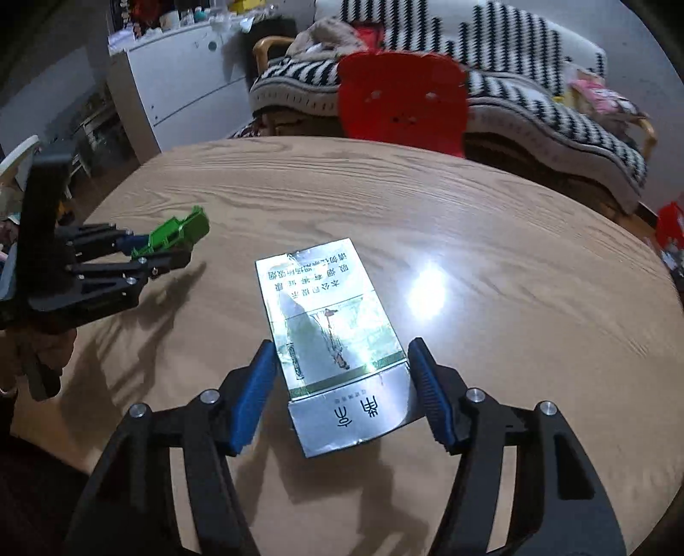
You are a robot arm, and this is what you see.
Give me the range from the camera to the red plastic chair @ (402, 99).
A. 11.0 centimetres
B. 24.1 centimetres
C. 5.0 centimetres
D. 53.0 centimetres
D.
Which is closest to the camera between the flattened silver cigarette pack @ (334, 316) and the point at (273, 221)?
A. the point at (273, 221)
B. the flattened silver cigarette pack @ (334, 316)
B.
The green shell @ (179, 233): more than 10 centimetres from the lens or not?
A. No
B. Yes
B.
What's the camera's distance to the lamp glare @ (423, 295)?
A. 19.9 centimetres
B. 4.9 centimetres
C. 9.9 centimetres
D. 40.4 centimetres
A.
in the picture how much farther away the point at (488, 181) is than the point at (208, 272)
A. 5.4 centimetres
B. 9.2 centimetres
A.
